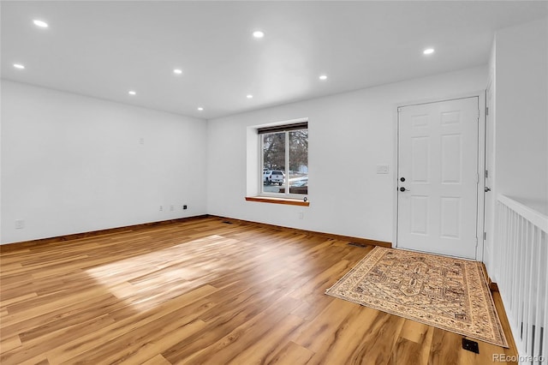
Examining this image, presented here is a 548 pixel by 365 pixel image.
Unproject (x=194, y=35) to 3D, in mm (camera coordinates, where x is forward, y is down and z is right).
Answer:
(2664, -1476, -796)

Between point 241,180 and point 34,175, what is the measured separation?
3.59 meters

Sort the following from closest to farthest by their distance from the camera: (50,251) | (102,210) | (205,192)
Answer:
(50,251) → (102,210) → (205,192)

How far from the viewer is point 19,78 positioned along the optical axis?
3.87 m

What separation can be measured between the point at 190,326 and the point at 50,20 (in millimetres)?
2934

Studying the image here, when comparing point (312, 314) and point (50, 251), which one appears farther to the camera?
point (50, 251)

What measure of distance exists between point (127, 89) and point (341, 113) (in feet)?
11.8

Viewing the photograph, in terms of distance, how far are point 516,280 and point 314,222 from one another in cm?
323

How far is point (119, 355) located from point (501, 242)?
3.19 m

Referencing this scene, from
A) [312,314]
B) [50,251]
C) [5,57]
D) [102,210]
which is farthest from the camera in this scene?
[102,210]

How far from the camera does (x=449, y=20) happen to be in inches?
95.7

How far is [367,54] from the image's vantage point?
3.07 metres

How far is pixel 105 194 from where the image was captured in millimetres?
5004

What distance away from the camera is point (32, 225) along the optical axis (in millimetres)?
4203

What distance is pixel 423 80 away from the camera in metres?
3.79

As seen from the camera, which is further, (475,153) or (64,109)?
(64,109)

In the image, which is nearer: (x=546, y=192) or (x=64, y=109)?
(x=546, y=192)

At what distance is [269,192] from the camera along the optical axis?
6.18 meters

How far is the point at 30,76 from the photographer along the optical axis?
379cm

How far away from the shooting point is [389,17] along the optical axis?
2.37 meters

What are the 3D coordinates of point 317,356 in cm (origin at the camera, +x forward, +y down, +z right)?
(168, 110, 27)

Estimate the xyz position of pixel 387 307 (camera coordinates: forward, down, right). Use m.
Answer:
(2.30, 1.08, 0.98)

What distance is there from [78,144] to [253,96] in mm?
3200
